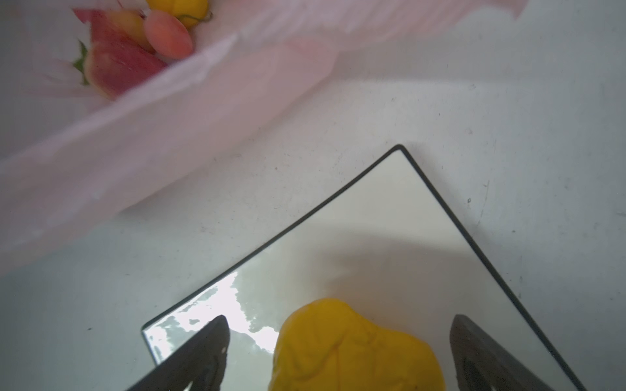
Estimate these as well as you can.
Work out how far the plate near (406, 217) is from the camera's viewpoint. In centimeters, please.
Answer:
13.8 cm
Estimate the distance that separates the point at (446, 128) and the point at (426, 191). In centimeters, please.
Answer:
4.6 cm
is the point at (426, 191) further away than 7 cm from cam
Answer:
Yes
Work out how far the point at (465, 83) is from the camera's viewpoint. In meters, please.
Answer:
0.152 m
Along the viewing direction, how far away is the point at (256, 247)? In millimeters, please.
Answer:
164 mm
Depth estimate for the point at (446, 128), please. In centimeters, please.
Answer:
14.9 cm
